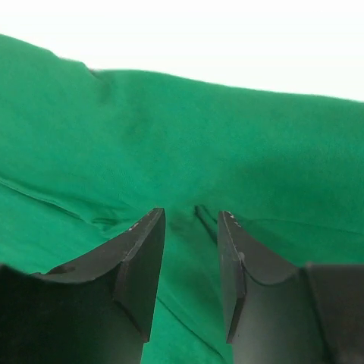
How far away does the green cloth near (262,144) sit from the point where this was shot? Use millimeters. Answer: About 143 millimeters.
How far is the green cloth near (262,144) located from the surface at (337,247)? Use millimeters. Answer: Approximately 66 millimeters.
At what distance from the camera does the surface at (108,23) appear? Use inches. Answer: About 7.7 inches from the camera.
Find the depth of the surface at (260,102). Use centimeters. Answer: The surface at (260,102) sits about 14.2 centimeters away.
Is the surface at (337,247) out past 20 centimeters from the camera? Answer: No.
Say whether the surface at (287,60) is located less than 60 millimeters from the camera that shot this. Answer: No.
